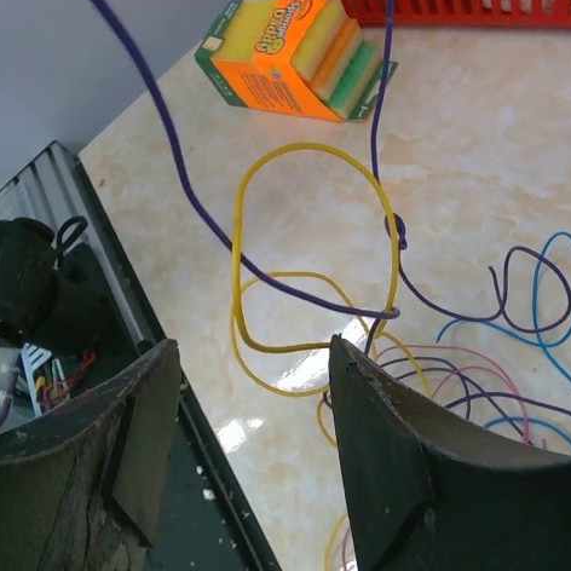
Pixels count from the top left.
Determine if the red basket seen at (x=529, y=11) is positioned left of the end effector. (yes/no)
No.
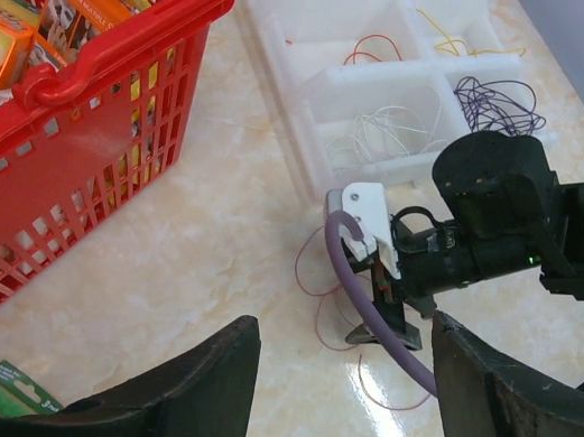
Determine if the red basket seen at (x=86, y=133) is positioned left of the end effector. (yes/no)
Yes.
